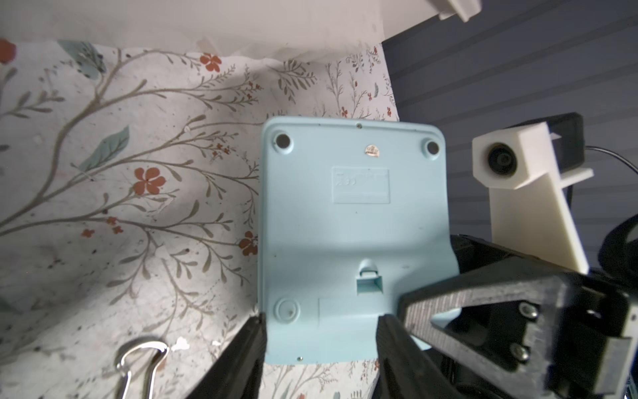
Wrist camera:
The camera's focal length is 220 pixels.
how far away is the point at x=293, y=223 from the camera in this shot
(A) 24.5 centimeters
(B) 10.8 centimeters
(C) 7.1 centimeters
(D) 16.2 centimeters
(B) 10.8 centimeters
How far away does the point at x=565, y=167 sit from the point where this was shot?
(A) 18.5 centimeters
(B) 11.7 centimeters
(B) 11.7 centimeters
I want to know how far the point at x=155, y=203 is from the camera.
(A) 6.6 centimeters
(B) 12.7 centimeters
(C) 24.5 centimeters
(B) 12.7 centimeters
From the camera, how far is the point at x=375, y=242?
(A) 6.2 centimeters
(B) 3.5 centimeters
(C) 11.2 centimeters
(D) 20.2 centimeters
(C) 11.2 centimeters
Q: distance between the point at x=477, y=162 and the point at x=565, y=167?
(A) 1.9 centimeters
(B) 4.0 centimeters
(B) 4.0 centimeters
